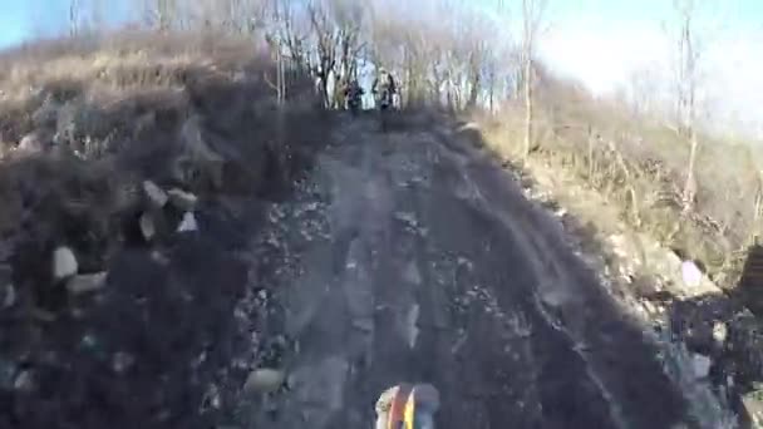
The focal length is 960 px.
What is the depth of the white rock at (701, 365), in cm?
1095.3
